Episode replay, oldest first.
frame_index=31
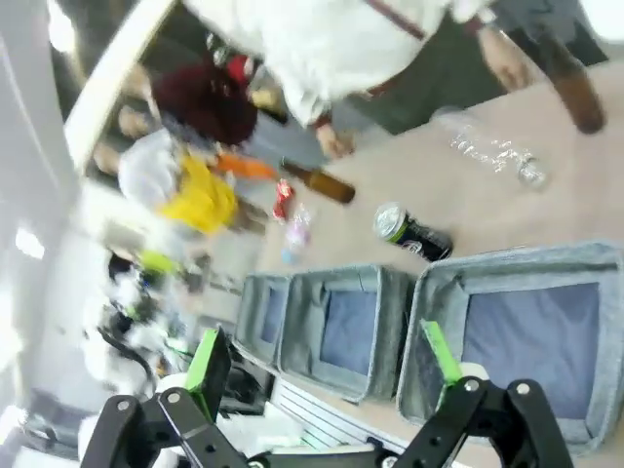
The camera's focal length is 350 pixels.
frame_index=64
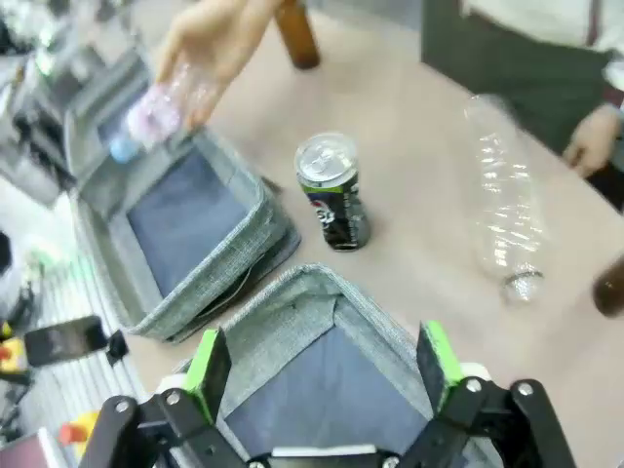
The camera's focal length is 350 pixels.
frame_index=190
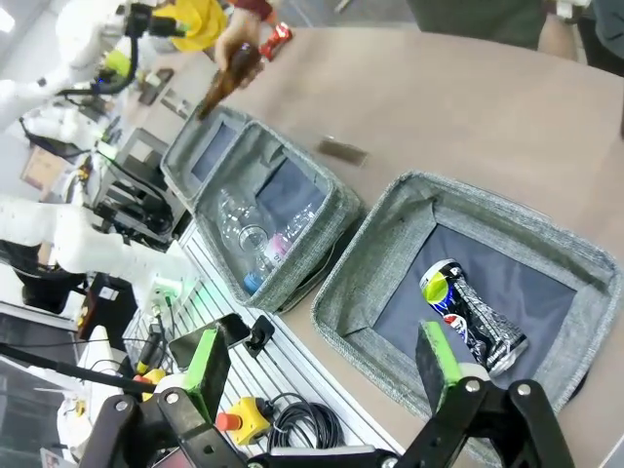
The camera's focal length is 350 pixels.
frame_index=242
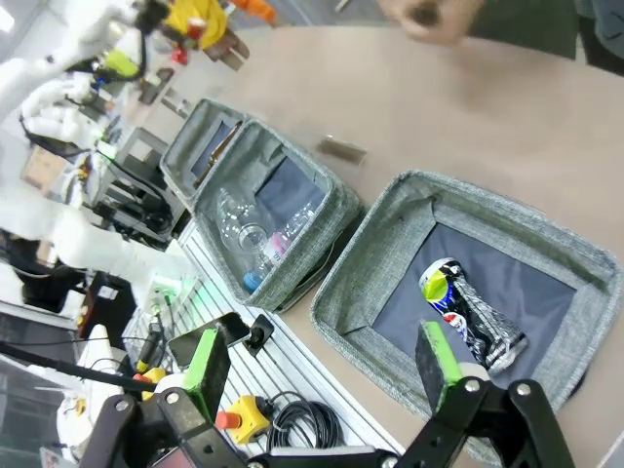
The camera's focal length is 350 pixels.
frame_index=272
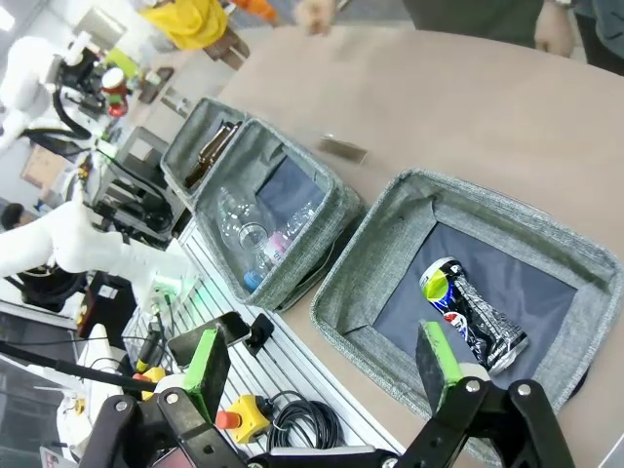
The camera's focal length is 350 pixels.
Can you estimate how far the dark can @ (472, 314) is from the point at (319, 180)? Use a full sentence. In the real scene, the point at (319, 180) and the dark can @ (472, 314) are separated by 0.352 metres, point to point.
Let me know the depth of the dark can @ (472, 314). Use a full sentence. Relative to the camera, the dark can @ (472, 314) sits at a depth of 0.324 metres.
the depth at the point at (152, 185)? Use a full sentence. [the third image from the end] From the lens, the point at (152, 185) is about 2.276 metres away.
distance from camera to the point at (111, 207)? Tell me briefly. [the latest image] The point at (111, 207) is at a depth of 2.187 metres.
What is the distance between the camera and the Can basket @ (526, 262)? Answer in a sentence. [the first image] The camera's distance to the Can basket @ (526, 262) comes out to 0.361 metres.
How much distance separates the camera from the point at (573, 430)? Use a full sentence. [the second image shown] Looking through the camera, the point at (573, 430) is about 0.246 metres away.
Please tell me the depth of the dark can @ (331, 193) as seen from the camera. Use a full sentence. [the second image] Relative to the camera, the dark can @ (331, 193) sits at a depth of 0.305 metres.
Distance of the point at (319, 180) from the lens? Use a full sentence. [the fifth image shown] Looking through the camera, the point at (319, 180) is about 0.591 metres away.
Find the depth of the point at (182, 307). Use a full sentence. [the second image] The range from the camera to the point at (182, 307) is 0.352 metres.
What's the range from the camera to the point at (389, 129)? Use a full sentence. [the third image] Looking through the camera, the point at (389, 129) is about 0.554 metres away.
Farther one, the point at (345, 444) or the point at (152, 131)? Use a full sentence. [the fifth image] Measured from the camera, the farther of the point at (345, 444) and the point at (152, 131) is the point at (152, 131).
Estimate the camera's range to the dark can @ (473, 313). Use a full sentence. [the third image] In camera coordinates, the dark can @ (473, 313) has a depth of 0.324 metres.
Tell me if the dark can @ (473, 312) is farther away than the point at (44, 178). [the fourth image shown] no
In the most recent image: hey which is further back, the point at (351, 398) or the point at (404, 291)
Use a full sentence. Between the point at (404, 291) and the point at (351, 398), the one that lies farther from the camera is the point at (351, 398).
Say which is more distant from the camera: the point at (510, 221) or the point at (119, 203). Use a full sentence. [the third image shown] Given the point at (510, 221) and the point at (119, 203), the farther one from the lens is the point at (119, 203).
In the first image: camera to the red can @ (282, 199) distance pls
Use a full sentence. The red can @ (282, 199) lies at roughly 1.118 metres from the camera.
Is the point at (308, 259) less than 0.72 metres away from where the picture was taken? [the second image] yes
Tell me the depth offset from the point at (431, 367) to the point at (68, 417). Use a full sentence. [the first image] The range offset of the point at (68, 417) beyond the point at (431, 367) is 3.066 metres.
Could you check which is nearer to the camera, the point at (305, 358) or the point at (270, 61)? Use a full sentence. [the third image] Between the point at (305, 358) and the point at (270, 61), the lens is nearest to the point at (305, 358).
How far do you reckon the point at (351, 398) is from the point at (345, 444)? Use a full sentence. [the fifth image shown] The distance from the point at (351, 398) to the point at (345, 444) is 0.083 metres.
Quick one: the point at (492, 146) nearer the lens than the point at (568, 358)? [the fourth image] no
